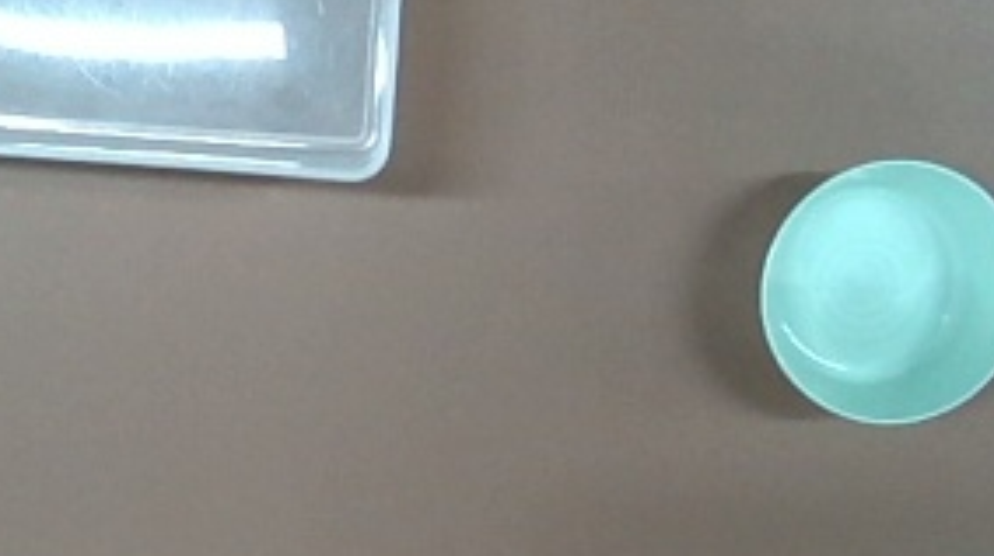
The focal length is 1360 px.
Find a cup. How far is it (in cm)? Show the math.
Position in the image: (894, 295)
Edge pixels: (894, 162), (894, 424)
Size in pixels = 424 − 162 = 262 px
True size ≈ 12.1 cm
Distance from the camera = focal length × true size / size in pixels = 1360 × 12.1 / 262 = 62.8 cm
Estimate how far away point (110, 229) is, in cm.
64.6
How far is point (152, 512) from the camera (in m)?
0.66
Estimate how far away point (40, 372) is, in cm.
65.4
